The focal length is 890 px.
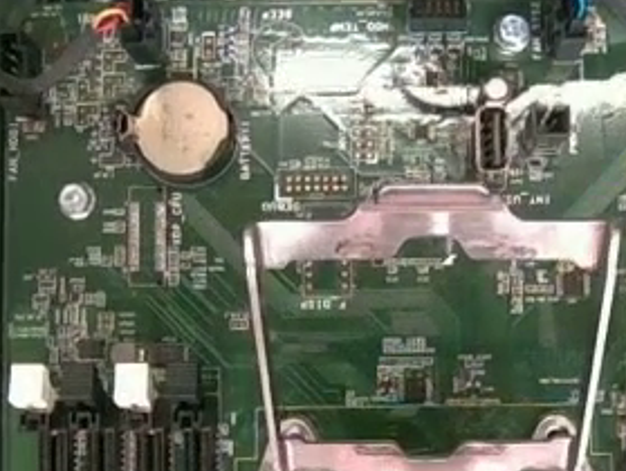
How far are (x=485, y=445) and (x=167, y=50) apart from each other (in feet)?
0.358

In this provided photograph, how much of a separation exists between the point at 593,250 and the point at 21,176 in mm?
124

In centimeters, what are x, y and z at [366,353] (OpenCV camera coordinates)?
(1.2, 2.5, 18.8)

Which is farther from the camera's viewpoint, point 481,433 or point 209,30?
point 209,30

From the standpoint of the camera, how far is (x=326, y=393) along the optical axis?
0.187 meters

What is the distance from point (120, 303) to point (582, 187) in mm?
102

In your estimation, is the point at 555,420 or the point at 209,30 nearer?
the point at 555,420

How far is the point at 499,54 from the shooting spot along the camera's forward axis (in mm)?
196

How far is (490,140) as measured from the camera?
0.594 feet

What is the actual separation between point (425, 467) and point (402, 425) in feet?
0.039

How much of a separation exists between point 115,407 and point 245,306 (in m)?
0.034

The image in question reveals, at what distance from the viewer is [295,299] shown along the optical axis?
19.1 centimetres

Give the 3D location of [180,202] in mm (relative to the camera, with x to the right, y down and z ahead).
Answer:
(-28, -7, 197)

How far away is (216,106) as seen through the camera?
0.193m

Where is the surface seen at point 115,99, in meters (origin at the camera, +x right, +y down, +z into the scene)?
(-0.042, -0.029, 0.203)

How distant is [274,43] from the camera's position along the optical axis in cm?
20.1

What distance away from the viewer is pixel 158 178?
0.199 metres

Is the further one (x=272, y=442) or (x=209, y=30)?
(x=209, y=30)

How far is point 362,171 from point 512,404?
0.059m

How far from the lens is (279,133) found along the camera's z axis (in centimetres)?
19.8

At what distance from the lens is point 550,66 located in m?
0.195
